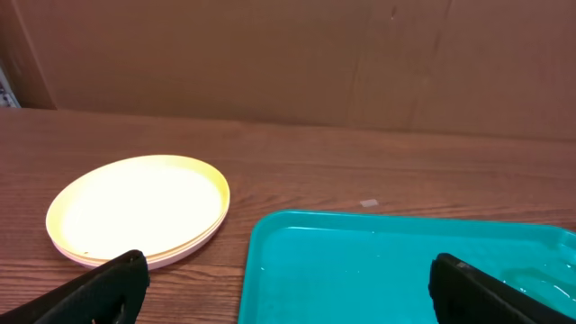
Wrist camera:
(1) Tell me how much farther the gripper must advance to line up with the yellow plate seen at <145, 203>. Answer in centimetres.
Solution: 21.8 cm
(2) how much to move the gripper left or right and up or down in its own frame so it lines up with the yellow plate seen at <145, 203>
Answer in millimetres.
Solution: 171 mm left / 124 mm down
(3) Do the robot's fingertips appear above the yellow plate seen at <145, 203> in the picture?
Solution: no
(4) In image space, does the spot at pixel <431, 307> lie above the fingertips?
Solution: no
